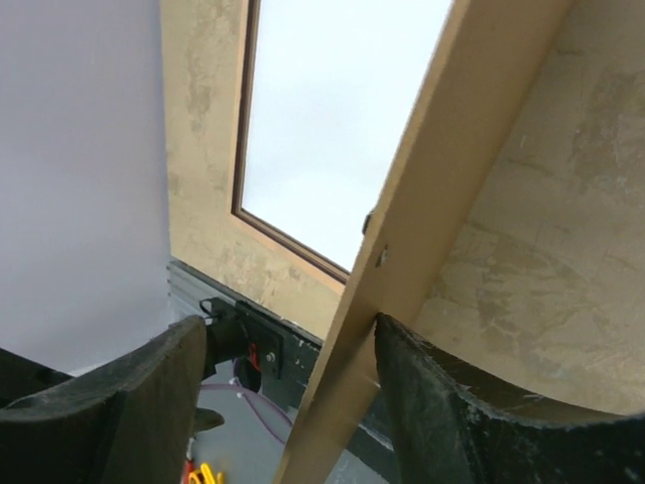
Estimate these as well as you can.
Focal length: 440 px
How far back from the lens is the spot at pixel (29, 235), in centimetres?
71.0cm

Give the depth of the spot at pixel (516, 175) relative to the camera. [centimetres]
34.8cm

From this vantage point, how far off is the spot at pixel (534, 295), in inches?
13.8in

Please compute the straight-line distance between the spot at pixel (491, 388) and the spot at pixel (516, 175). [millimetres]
300mm

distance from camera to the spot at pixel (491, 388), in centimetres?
8.3cm

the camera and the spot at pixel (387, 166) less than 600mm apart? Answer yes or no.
Yes

